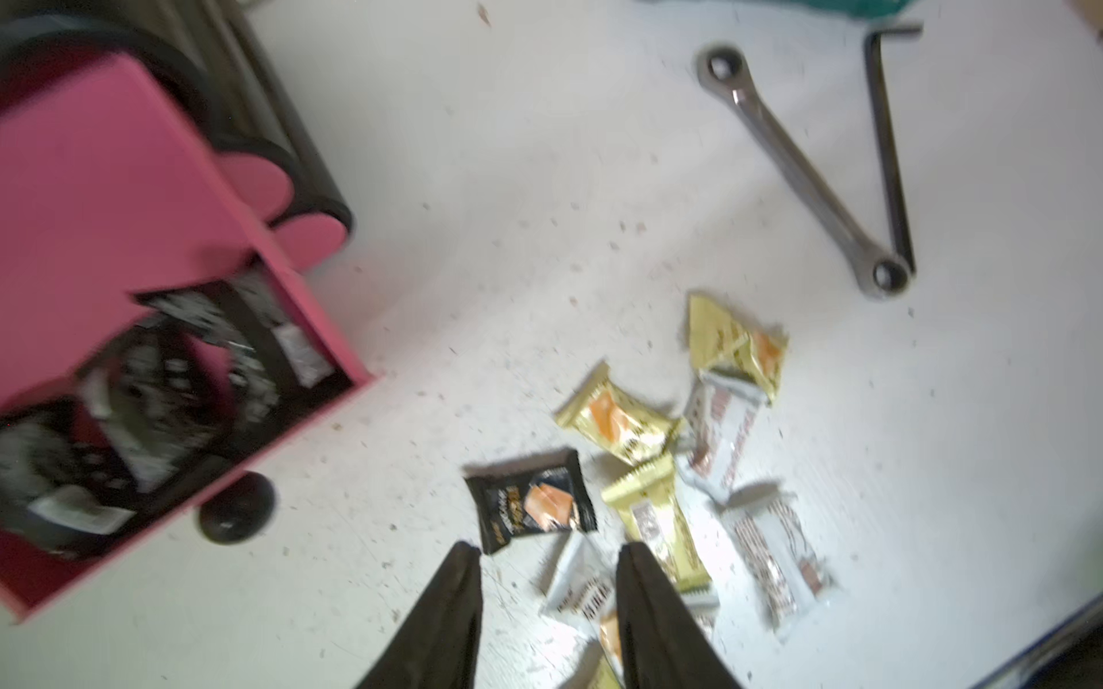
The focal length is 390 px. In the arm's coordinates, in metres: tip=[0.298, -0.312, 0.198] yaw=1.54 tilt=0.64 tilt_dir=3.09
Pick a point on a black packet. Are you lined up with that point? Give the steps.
Black packet: at (530, 496)
Going straight down, the gripper lands at: (547, 466)
Gap right in the image: about -0.011 m
Gap up in the image: about -0.018 m
Image right, in the arm's axes = (cos(yaw), sin(yaw)) = (cos(1.54), sin(1.54)) = (0.031, 1.000)
Image up, in the arm's axes = (-sin(yaw), cos(yaw)) = (-1.000, 0.031)
Move = gap right * image right + gap up * image up = -0.011 * (0.031, 1.000) + (-0.018) * (-1.000, 0.031) = (0.018, -0.012) m
New position = tip + move = (0.298, -0.312) + (0.018, -0.012) = (0.316, -0.324) m
Length of the move = sqrt(0.018^2 + (-0.012)^2) = 0.022 m
Lined up (within 0.02 m)? 0.022 >= 0.02, so no
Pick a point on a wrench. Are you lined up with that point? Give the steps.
Wrench: at (882, 274)
Going straight down, the gripper lands at: (547, 466)
Gap right in the image: about 0.253 m
Gap up in the image: about 0.129 m
Image right, in the arm's axes = (cos(yaw), sin(yaw)) = (cos(1.54), sin(1.54)) = (0.031, 1.000)
Image up, in the arm's axes = (-sin(yaw), cos(yaw)) = (-1.000, 0.031)
Move = gap right * image right + gap up * image up = 0.253 * (0.031, 1.000) + 0.129 * (-1.000, 0.031) = (-0.121, 0.257) m
New position = tip + move = (0.298, -0.312) + (-0.121, 0.257) = (0.177, -0.055) m
Length of the move = sqrt((-0.121)^2 + 0.257^2) = 0.284 m
Lined up (within 0.02 m)? 0.284 >= 0.02, so no
